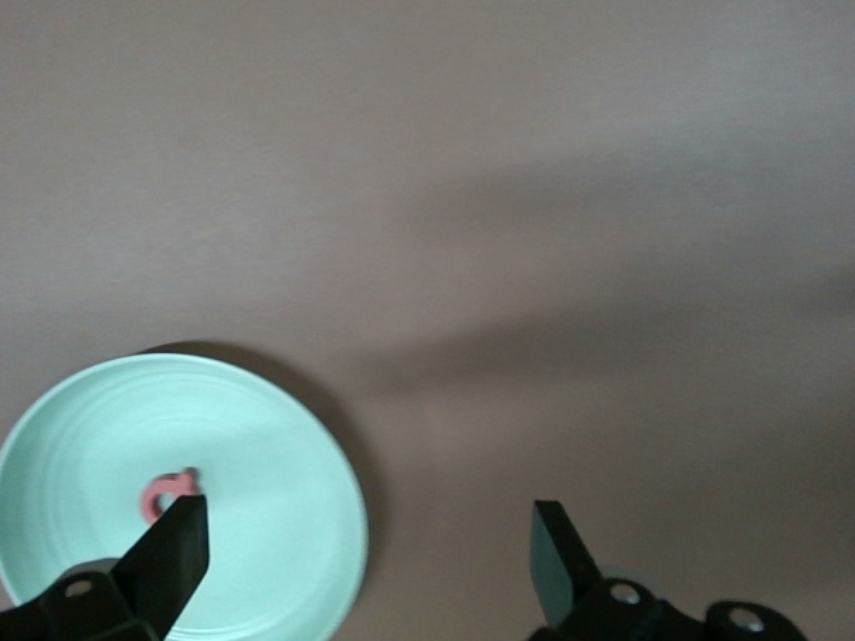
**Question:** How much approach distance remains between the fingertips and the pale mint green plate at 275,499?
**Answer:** about 5.6 in

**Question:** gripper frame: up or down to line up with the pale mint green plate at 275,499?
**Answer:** down

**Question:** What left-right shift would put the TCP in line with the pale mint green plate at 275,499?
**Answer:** 2.5 in to the left

